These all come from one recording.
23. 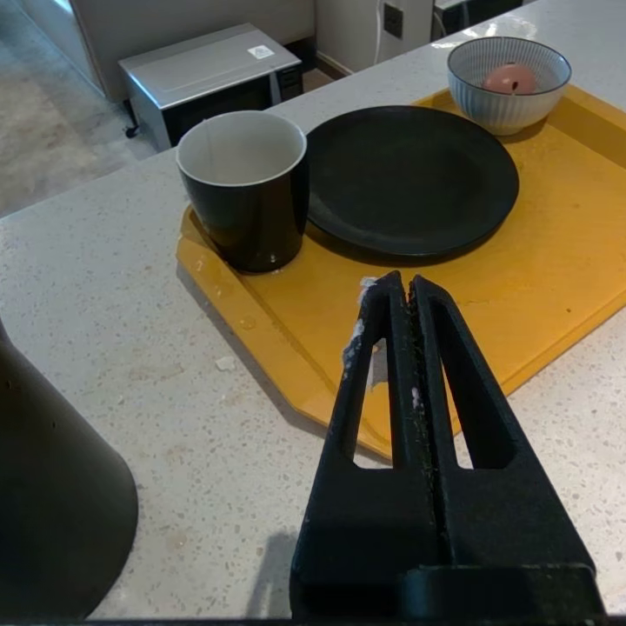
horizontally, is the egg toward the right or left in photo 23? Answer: right
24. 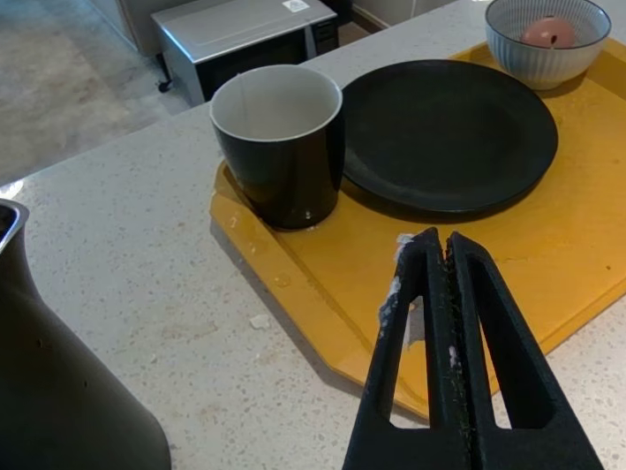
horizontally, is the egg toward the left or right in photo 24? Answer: right
